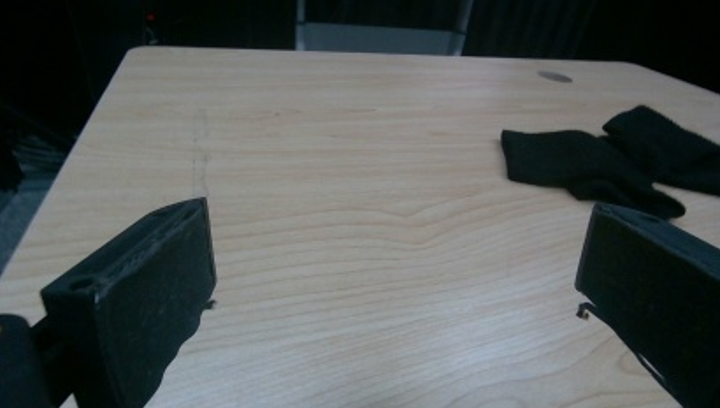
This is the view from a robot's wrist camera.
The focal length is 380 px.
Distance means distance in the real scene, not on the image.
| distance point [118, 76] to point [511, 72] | 49 cm |
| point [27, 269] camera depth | 17 cm |
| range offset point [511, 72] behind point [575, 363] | 38 cm |
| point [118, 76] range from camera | 37 cm |
